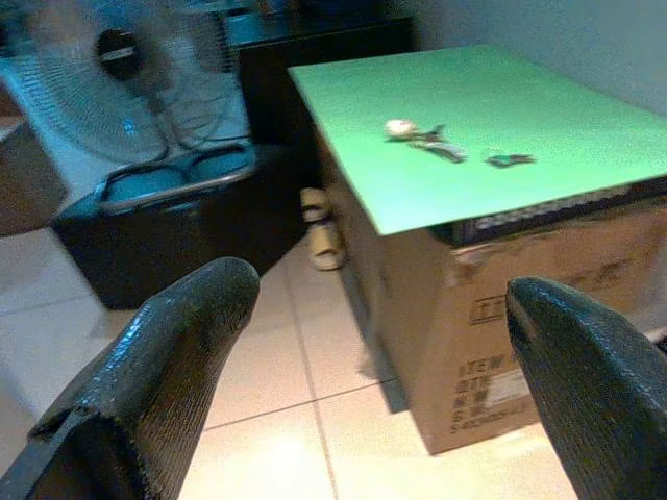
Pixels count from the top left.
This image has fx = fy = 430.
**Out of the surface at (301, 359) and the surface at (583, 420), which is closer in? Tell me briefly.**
the surface at (583, 420)

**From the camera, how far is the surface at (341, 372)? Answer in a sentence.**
Its depth is about 94.3cm.

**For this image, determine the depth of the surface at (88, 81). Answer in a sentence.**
I'd estimate 87.4cm.

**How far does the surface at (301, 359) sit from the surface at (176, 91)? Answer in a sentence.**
The distance is about 67.3cm.

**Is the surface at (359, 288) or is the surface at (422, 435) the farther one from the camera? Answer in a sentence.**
That's the surface at (359, 288).

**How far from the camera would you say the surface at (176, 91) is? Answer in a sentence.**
I'd estimate 96.0cm.

